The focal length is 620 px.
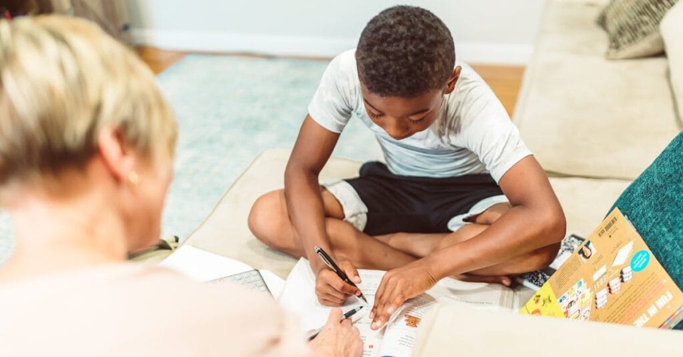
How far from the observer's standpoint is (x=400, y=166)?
1.46 meters

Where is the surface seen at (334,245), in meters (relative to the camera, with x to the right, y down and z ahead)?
(-0.02, 0.15, 1.36)

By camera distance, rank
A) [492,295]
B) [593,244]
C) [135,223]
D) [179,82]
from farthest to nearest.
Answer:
[179,82]
[492,295]
[593,244]
[135,223]

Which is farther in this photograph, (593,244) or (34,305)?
(593,244)

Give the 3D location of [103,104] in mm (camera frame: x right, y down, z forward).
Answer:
(-202, -63, 524)

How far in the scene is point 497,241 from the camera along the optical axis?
1163 millimetres

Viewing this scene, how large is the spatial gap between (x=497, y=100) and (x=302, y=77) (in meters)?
1.90

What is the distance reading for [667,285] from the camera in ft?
2.66

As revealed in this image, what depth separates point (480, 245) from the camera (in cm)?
117

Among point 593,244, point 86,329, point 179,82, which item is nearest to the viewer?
point 86,329

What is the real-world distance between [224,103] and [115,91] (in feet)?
7.44

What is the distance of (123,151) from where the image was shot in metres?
0.56

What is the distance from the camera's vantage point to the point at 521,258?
1.22 metres

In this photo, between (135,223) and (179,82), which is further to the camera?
(179,82)

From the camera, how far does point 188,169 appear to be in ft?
7.42

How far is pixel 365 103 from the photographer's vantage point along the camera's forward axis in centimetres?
115

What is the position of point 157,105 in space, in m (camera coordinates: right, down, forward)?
(-0.17, -0.07, 0.58)

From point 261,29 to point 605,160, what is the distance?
222cm

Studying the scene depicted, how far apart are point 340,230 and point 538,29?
1530mm

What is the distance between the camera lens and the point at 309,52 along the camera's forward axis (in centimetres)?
330

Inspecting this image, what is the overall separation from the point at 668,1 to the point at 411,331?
1.56 meters

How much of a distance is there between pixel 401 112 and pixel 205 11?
99.7 inches

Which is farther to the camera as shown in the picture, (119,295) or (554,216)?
(554,216)
